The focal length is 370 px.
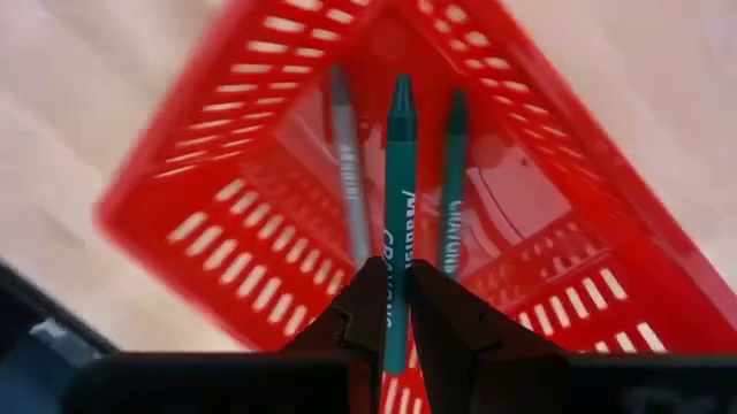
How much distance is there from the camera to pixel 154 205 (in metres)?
0.110

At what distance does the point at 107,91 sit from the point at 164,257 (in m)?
0.085

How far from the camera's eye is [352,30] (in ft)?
0.390

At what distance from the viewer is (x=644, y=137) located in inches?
4.75

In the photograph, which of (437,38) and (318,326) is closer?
(318,326)

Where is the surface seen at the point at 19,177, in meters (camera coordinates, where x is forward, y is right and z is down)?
(0.177, -0.166, -0.016)

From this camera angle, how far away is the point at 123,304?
0.669ft

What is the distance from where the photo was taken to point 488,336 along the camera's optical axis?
6.4 cm

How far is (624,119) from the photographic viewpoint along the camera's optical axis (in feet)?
0.391

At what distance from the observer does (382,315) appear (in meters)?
0.075

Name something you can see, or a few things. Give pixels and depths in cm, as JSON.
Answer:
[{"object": "teal crayon", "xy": [397, 207], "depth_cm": 9.3}, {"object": "red bin", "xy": [232, 219], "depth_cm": 13.3}, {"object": "grey crayon", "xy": [347, 162], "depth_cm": 13.6}]

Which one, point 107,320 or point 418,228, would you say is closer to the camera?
point 418,228

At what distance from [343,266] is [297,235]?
0.024 m

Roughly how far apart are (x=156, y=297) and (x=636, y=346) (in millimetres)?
211

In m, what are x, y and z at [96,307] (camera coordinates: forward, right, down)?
(0.210, -0.152, 0.055)

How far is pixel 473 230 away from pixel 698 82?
82 millimetres

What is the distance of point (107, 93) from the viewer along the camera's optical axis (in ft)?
0.489
